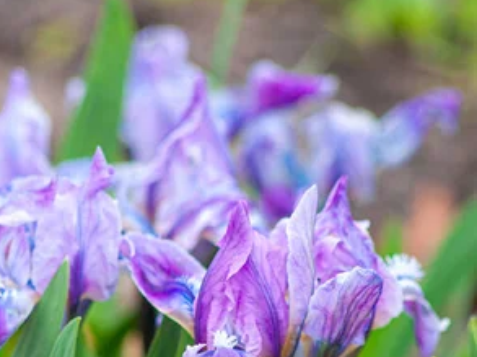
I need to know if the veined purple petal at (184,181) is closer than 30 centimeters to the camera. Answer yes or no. No
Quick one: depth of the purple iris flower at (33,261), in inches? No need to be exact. 17
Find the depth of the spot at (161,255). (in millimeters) 422
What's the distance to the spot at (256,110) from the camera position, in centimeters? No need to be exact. 57
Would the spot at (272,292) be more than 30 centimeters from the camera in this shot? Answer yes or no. Yes
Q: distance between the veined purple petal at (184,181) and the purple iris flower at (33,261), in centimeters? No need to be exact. 7
